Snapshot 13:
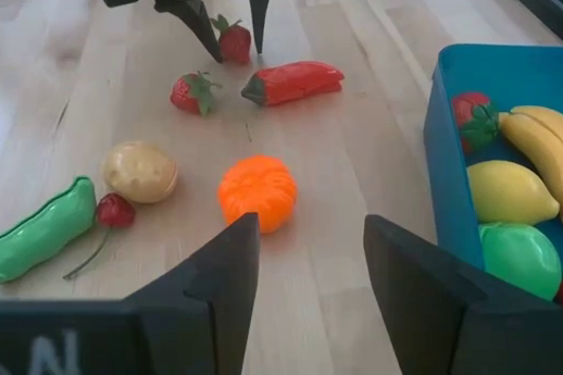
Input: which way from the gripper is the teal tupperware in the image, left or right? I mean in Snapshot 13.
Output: Right.
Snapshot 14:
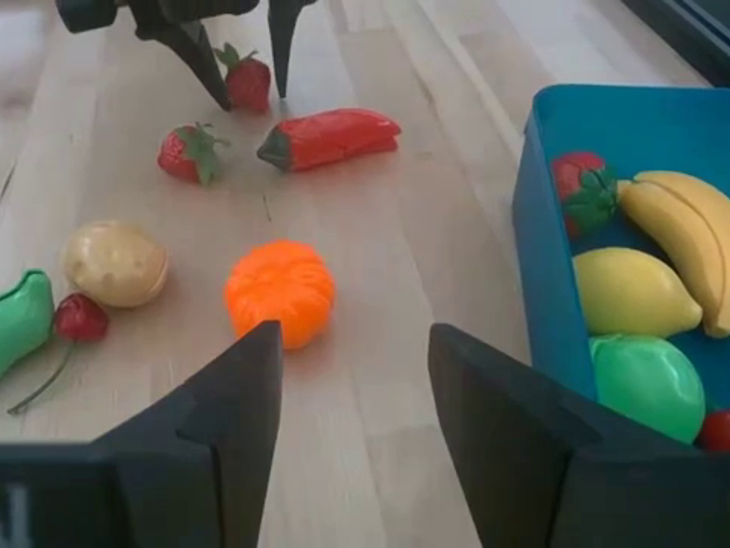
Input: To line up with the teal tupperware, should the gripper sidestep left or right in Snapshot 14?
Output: Right.
